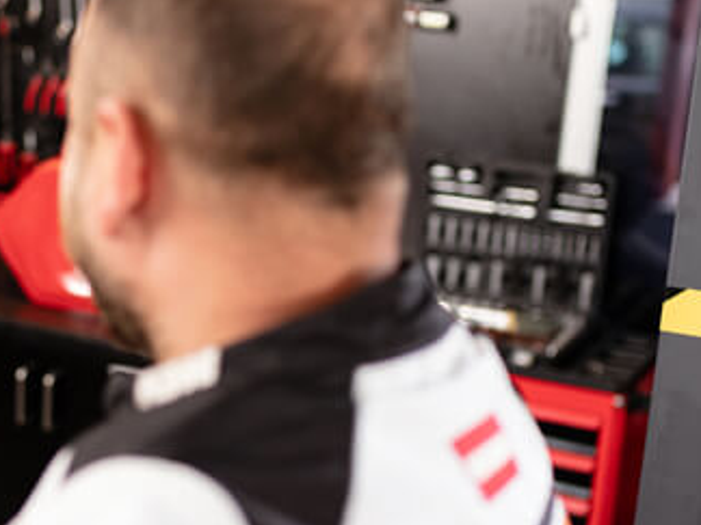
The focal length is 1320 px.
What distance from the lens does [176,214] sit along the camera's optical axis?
0.74 meters

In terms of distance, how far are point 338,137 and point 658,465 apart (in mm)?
1517

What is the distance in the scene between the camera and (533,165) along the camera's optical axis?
3.68 m

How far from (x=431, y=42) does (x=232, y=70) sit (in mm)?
3225

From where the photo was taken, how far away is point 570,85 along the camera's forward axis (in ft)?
12.5

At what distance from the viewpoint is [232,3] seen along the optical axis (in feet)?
2.34

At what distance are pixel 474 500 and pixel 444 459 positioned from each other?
0.03 metres

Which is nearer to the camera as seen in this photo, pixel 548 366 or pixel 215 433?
pixel 215 433

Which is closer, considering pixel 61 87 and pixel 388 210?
pixel 388 210

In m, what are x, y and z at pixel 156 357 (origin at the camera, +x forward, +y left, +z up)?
(0.78, 0.11, -0.06)

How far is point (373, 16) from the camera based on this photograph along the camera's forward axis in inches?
29.2

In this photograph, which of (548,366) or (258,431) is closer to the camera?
(258,431)

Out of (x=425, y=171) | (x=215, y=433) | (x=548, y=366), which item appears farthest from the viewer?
(x=425, y=171)

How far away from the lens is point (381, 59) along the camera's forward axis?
75cm

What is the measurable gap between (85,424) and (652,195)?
1705 mm

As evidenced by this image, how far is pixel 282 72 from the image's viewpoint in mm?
714

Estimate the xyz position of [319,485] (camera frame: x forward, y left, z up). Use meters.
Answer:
(0.67, 0.02, -0.11)

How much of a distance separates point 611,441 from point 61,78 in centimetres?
206

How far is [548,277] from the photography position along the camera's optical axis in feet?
11.8

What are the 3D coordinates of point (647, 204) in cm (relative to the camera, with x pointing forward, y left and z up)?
(386, -82, 16)

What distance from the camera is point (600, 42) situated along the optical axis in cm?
378

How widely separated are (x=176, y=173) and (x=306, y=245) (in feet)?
0.27

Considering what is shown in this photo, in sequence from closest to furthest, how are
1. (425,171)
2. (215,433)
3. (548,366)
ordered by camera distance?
(215,433) < (548,366) < (425,171)
